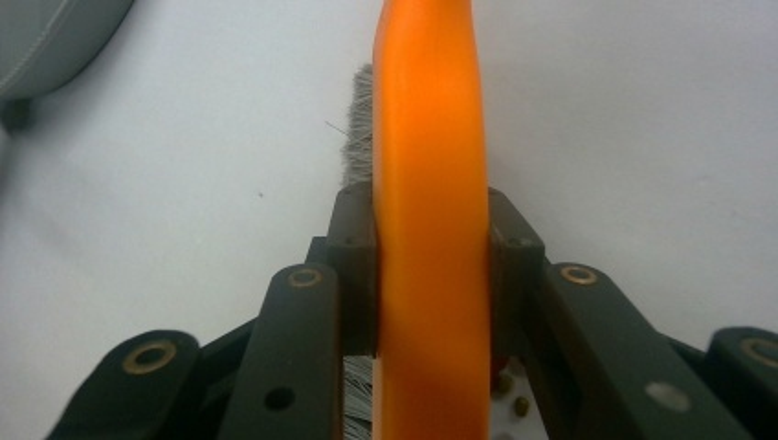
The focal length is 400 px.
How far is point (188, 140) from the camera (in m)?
0.184
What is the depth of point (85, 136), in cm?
21.7
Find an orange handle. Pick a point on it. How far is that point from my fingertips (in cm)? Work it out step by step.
Where the fingertips would meet: pixel (419, 243), depth ≈ 11.2 cm
Orange handle: pixel (430, 384), depth ≈ 7.4 cm
Ahead = object depth - fingertip depth = 7.4 - 11.2 = -3.8 cm
Right of the fingertips ≈ -0.1 cm
Down from the fingertips ≈ 2.4 cm
Total distance = sqrt(ahead^2 + right^2 + down^2) = sqrt((-3.8)^2 + (-0.1)^2 + 2.4^2) = 4.5 cm
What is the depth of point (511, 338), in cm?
8.0
